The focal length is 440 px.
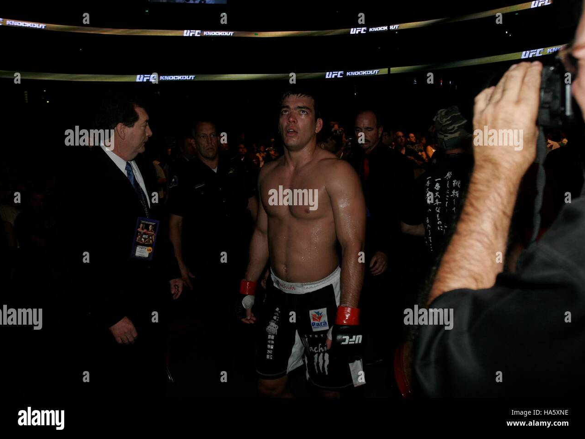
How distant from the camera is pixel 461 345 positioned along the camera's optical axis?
2.28ft

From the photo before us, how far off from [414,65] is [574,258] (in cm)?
1783

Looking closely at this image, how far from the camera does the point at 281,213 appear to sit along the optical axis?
10.1ft

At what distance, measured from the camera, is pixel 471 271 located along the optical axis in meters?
0.79

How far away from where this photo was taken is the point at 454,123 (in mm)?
2639

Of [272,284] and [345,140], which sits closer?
[272,284]

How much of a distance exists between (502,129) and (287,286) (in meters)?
2.33

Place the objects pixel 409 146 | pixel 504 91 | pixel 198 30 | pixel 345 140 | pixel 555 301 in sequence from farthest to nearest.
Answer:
pixel 198 30 > pixel 409 146 > pixel 345 140 > pixel 504 91 > pixel 555 301

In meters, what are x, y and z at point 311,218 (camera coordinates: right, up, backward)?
(0.13, 0.00, -2.98)

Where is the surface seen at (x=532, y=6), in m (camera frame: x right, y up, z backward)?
(7.13, 6.31, -13.07)

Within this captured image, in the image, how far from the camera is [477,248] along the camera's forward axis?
0.79 metres

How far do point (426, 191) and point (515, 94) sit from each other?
1.99 meters

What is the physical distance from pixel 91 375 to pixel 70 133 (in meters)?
1.47

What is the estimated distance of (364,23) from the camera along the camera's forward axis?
16.1 metres

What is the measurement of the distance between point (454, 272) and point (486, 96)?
36 centimetres

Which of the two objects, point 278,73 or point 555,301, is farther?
point 278,73

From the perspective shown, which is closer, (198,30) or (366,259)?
(366,259)

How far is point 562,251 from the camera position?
2.02 feet

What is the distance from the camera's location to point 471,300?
72cm

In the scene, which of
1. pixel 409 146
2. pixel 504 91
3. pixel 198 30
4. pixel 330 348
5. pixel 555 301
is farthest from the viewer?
pixel 198 30

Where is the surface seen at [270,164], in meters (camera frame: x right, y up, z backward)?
(-0.17, 0.43, -3.43)

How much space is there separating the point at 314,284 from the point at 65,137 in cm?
193

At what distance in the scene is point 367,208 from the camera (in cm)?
432
